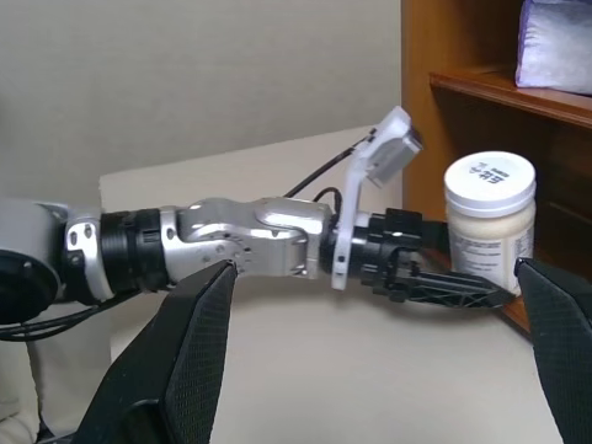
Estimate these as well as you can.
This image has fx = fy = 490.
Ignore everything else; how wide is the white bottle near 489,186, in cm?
5.4
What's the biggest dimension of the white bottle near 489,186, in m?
0.087
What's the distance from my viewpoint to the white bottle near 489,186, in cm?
30.6
